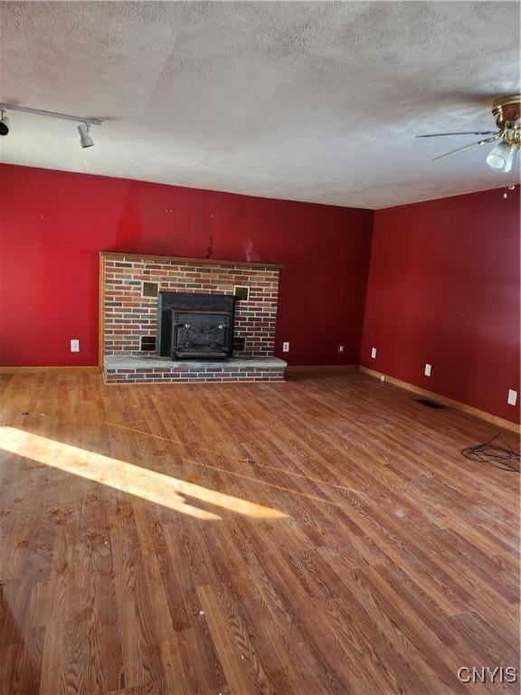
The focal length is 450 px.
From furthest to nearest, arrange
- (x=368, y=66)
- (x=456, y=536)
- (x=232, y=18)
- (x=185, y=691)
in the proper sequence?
(x=456, y=536) > (x=368, y=66) > (x=232, y=18) > (x=185, y=691)

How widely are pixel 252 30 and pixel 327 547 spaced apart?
89.8 inches

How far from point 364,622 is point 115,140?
3494mm

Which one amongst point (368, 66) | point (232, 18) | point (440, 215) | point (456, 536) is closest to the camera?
point (232, 18)

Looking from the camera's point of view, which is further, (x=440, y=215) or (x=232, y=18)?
(x=440, y=215)

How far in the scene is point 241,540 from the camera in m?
2.21

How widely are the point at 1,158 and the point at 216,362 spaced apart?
2.98 m

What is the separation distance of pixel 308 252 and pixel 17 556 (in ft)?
15.8

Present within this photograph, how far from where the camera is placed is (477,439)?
3.87 meters

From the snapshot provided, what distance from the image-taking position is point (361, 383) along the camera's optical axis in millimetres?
5641

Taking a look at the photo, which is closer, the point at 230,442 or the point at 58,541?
the point at 58,541

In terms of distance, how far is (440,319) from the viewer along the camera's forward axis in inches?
197

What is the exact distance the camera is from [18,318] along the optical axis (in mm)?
4906

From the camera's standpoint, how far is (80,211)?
4.94 meters

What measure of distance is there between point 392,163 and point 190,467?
280 cm

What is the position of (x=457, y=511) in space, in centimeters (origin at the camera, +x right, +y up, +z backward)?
(114, -95, -262)

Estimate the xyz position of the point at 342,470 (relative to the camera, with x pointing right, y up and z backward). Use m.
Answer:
(0.56, -0.84, -3.07)

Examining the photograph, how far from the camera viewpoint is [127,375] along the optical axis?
482cm

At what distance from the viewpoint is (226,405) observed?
4.33 meters

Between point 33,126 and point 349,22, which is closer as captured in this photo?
point 349,22

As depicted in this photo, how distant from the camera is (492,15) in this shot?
5.16 ft

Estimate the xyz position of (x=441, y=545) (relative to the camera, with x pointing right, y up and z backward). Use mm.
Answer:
(915, -997, -2273)

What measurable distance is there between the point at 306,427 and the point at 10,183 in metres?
3.91
